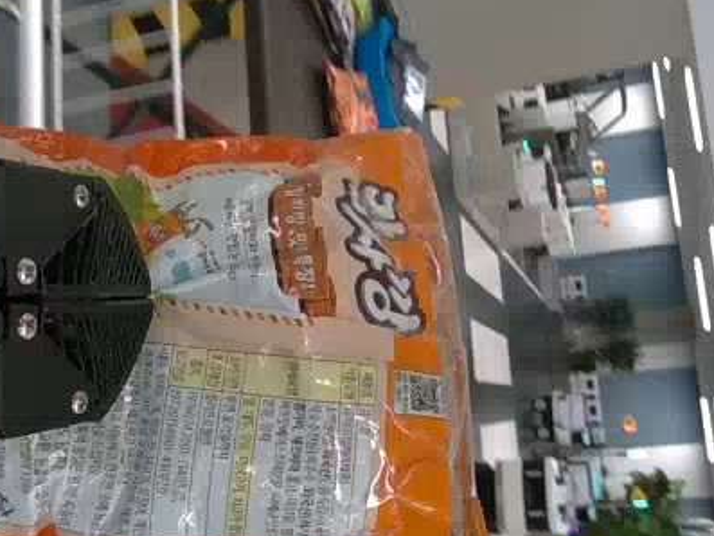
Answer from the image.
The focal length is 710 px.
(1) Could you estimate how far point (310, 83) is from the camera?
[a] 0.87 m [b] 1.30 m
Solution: [b]
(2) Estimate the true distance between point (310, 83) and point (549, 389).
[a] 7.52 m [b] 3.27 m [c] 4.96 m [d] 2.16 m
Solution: [a]
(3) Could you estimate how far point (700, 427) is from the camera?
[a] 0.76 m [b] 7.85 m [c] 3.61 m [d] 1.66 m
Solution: [b]
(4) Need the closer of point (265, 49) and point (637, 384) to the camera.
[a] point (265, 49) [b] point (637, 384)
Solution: [a]
